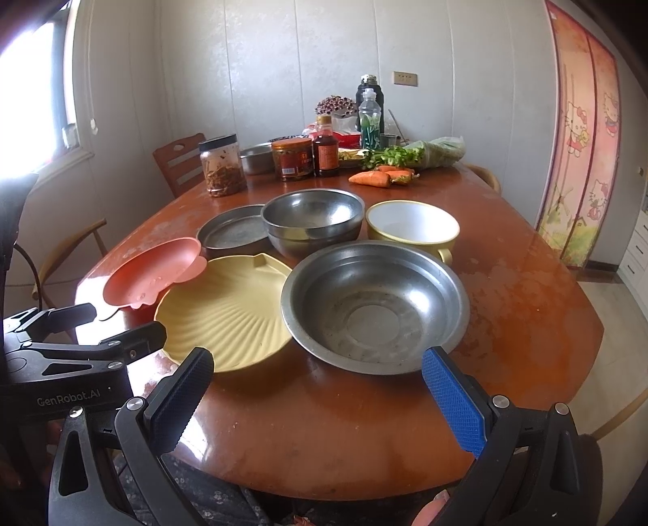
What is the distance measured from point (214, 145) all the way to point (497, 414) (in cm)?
60.0

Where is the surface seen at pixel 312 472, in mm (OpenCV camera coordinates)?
(-4, 123, 121)

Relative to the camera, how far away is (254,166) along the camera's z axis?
62.6cm

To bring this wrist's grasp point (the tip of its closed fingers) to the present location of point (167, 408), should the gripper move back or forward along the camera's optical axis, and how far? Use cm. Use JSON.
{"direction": "back", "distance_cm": 6.6}

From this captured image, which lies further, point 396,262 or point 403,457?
point 396,262

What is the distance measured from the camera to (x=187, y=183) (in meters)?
1.144

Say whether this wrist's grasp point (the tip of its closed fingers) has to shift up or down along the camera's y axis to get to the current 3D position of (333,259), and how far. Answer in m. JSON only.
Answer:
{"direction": "up", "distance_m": 0.053}

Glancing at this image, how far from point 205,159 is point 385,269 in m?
0.481

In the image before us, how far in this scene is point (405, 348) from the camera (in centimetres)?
19.2

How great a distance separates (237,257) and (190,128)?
4.805ft

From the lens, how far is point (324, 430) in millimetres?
145

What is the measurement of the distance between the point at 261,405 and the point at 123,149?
1.428 metres

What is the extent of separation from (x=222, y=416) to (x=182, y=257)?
0.236 metres

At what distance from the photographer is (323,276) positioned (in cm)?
23.1

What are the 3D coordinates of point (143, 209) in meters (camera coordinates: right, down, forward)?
(-0.997, -0.381, 1.124)

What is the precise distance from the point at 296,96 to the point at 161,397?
54.81 inches

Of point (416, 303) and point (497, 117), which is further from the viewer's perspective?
point (497, 117)

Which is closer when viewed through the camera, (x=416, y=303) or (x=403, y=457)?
(x=403, y=457)

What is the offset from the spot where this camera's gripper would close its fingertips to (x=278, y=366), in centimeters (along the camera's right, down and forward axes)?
(-3.4, 3.5, 6.0)

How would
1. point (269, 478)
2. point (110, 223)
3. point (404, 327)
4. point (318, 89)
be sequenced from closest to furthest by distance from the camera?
point (269, 478), point (404, 327), point (110, 223), point (318, 89)

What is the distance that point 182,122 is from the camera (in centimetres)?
116.1

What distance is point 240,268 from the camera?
268 mm

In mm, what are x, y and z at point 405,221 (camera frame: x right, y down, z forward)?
(115, -74, 317)

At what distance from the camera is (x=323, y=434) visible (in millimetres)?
143

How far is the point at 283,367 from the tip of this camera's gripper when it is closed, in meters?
0.075

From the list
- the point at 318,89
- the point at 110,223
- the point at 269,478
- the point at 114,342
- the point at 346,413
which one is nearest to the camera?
the point at 114,342

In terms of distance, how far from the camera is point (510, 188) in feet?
3.741
